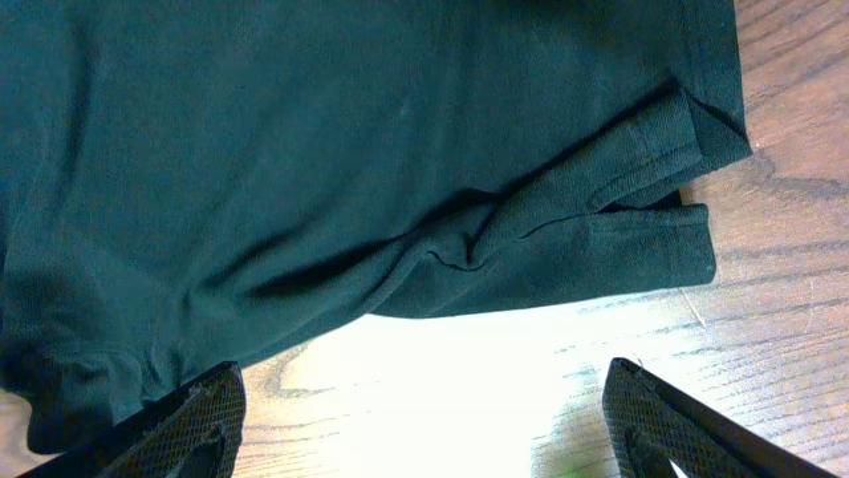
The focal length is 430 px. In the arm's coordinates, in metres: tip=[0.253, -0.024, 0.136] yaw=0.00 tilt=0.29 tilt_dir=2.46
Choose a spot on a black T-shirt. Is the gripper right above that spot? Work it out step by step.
Black T-shirt: at (296, 165)
Going straight down, the gripper lands at: (483, 236)
Offset right in the picture ≈ -0.109 m
Offset up in the picture ≈ 0.036 m
Picture right, in the arm's axes = (cos(yaw), sin(yaw)) = (cos(0.00), sin(0.00)) = (1.000, 0.000)
Picture up, in the arm's axes = (-sin(yaw), cos(yaw)) = (0.000, 1.000)
Move = offset right × picture right + offset up × picture up = -0.109 × (1.000, 0.000) + 0.036 × (0.000, 1.000) = (-0.109, 0.036) m
Target = tip + move = (0.253, -0.024) + (-0.109, 0.036) = (0.144, 0.012) m
Length of the move = √((-0.109)² + 0.036²) = 0.115 m
Lined up (within 0.02 m)? 0.115 ≥ 0.02, so no
